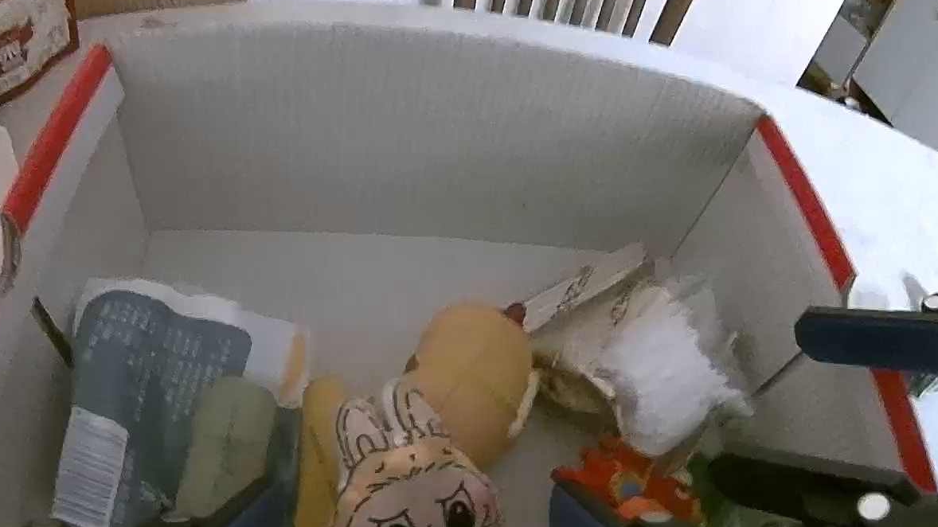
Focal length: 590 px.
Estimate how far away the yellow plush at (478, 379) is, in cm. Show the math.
True size: about 4.3 cm
Endpoints: (419, 340), (526, 411)
Size in pixels = sqrt((526 - 419)^2 + (411 - 340)^2) = 128 px
Depth = focal length * true size / size in pixels = 590 * 4.3 / 128 = 19.8 cm
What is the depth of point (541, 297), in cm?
24.5
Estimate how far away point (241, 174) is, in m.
0.230
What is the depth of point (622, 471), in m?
0.185
